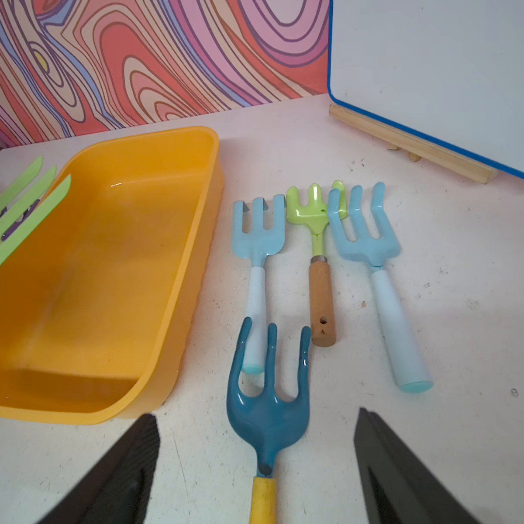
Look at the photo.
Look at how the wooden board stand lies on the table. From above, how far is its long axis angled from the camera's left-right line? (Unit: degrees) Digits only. 48
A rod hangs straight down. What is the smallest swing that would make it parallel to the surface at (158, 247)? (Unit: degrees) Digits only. 89
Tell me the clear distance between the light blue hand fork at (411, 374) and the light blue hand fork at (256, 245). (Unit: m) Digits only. 0.052
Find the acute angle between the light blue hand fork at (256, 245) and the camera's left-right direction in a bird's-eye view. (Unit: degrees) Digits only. 81
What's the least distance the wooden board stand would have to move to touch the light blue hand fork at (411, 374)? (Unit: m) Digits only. 0.038
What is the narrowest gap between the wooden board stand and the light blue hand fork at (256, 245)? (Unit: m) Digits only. 0.129
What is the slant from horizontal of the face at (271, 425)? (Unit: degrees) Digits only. 20
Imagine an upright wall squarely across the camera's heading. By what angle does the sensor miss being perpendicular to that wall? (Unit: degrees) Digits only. 37
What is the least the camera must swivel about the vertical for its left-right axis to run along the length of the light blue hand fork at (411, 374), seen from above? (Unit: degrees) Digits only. 90
